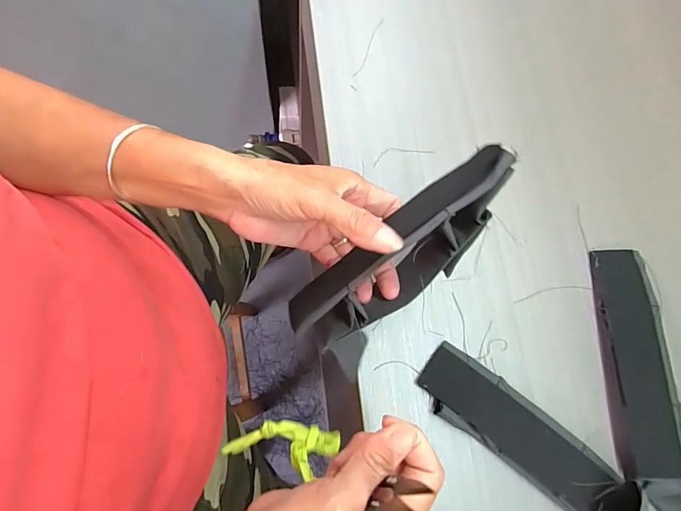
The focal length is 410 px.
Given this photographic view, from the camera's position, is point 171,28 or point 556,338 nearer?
point 556,338

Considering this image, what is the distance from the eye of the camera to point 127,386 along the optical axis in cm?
24.6

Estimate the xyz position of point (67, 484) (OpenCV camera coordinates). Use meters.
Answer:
(-0.138, 0.116, 0.207)

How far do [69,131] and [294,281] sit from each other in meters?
0.851

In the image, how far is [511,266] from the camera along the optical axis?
1.186 feet

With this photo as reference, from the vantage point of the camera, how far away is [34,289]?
0.652ft

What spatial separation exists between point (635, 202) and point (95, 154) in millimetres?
475

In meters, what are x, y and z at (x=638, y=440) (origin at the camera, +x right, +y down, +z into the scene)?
(0.240, 0.149, 0.330)

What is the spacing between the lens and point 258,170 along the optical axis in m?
0.259

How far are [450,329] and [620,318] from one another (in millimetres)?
147

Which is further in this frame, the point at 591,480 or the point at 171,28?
the point at 171,28

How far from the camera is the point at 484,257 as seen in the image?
1.179 feet

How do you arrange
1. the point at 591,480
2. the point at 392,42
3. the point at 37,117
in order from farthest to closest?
1. the point at 392,42
2. the point at 591,480
3. the point at 37,117

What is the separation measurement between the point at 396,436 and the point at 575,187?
1.008 ft

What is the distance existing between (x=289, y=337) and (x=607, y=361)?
79.4 cm

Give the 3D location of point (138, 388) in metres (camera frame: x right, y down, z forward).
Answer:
(-0.124, 0.082, 0.252)

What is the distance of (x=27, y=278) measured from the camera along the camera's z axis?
19.6cm

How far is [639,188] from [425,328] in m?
0.271

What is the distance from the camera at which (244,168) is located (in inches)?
10.29

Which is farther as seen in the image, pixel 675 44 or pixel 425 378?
pixel 675 44

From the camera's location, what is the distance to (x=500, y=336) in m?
0.351

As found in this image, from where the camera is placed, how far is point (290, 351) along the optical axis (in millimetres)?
1042

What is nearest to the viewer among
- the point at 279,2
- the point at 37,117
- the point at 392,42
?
the point at 37,117
